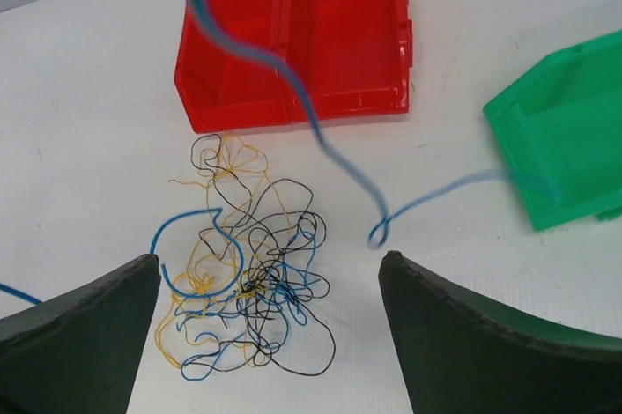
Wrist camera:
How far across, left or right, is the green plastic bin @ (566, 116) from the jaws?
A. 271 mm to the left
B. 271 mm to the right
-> B.
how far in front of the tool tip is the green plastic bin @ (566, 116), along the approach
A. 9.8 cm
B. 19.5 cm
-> B.
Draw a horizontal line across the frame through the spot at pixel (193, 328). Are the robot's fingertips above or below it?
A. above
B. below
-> A.
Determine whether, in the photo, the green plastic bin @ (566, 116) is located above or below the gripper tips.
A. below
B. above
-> B.
